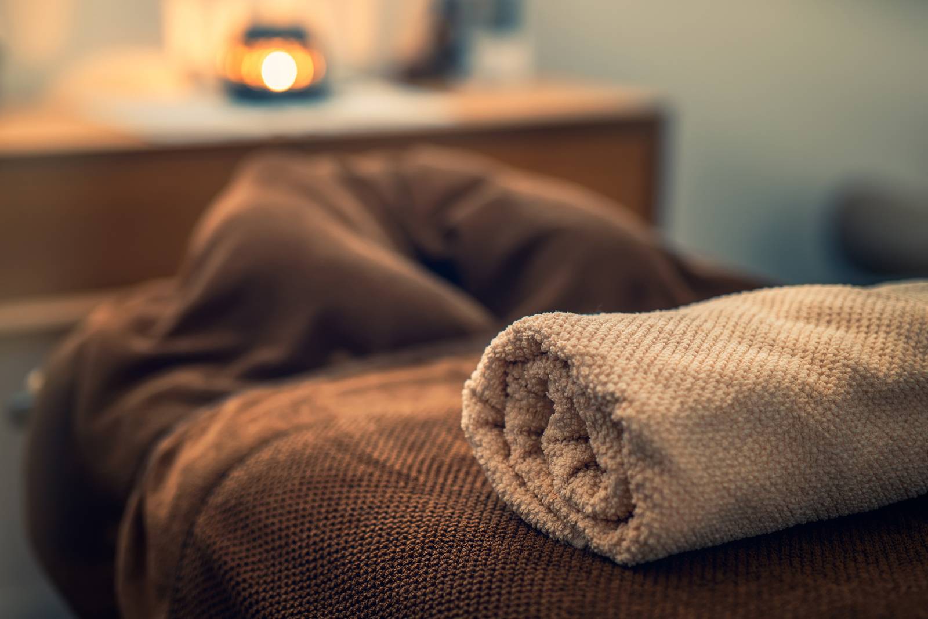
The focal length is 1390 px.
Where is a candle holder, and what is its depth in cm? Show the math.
Position in the image: (275, 65)
Opposite edges: (220, 66), (327, 66)
Apparent span = 327 - 220 = 107 px
True span ≈ 11.0 cm
Distance = focal length × true span / apparent span = 1390 × 11.0 / 107 = 142.9 cm
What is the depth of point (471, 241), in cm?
106.5
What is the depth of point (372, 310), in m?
0.98
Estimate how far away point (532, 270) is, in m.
1.05
